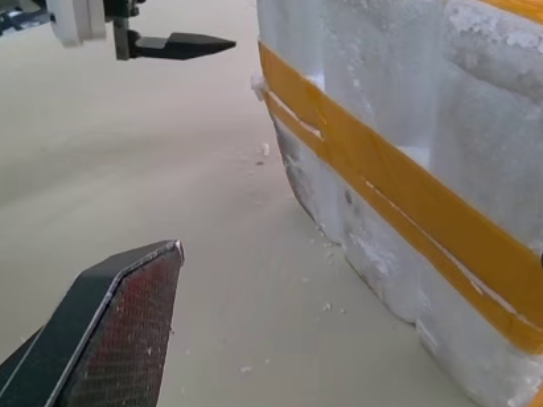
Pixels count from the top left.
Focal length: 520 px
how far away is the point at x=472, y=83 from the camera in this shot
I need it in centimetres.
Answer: 16.0 cm
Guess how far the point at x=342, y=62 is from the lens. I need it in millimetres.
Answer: 236 mm
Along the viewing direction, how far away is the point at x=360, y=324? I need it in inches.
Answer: 12.5 in
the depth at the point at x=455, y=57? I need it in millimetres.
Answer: 164 mm
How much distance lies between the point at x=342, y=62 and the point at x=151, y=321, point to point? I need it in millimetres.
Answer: 179 mm
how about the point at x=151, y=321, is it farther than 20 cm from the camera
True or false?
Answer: false
